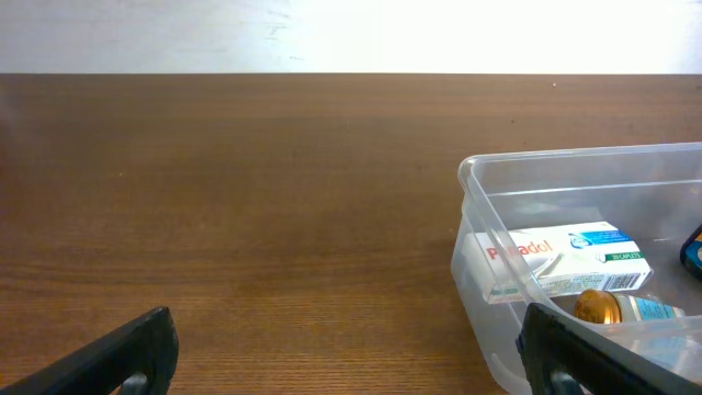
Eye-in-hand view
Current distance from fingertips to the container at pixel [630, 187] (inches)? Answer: About 11 inches
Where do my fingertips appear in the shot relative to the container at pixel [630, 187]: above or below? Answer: Below
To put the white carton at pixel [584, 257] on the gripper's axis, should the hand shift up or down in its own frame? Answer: Down
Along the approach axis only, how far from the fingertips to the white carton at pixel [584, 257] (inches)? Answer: About 6 inches
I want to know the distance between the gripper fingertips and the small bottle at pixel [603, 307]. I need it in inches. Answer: About 8 inches
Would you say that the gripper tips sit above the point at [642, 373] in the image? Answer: Yes
